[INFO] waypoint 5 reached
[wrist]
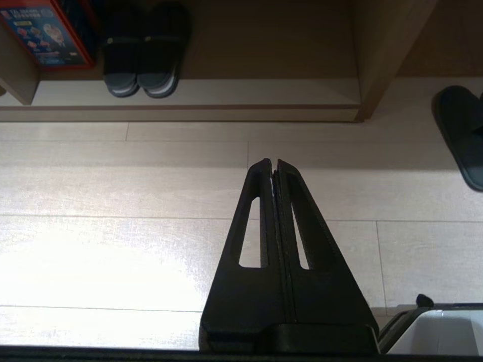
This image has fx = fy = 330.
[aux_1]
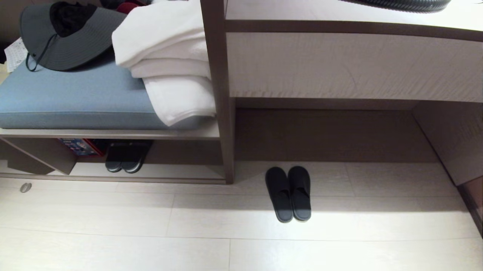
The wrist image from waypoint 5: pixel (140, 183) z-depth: 78.1 cm
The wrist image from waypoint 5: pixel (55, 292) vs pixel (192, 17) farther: pixel (192, 17)
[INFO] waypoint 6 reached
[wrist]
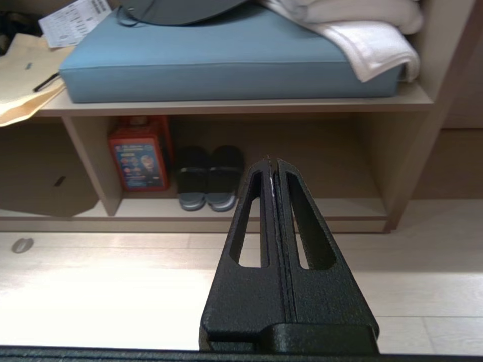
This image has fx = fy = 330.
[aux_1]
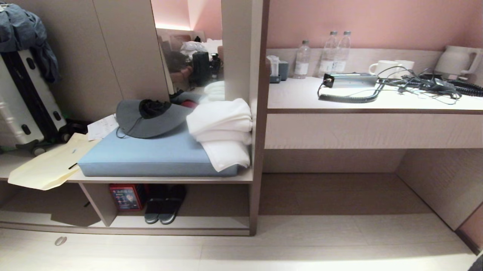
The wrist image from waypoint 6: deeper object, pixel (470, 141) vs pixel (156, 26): pixel (470, 141)
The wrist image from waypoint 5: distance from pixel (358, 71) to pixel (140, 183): 57.5 cm
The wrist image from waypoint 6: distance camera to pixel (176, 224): 96.2 cm
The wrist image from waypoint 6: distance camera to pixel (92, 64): 68.0 cm
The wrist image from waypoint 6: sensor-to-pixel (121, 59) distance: 68.1 cm
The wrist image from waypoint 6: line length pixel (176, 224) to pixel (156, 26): 52.6 cm
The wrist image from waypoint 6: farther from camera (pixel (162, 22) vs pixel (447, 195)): pixel (447, 195)
